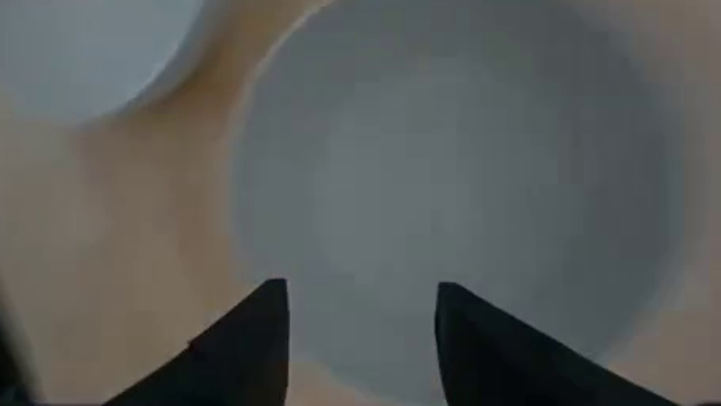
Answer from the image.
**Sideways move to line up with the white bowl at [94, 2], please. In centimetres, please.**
13.8 cm left, roughly.

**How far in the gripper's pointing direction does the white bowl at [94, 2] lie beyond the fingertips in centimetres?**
Around 23.9 cm forward.

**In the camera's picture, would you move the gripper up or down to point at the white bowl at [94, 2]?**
Up, in the camera frame.

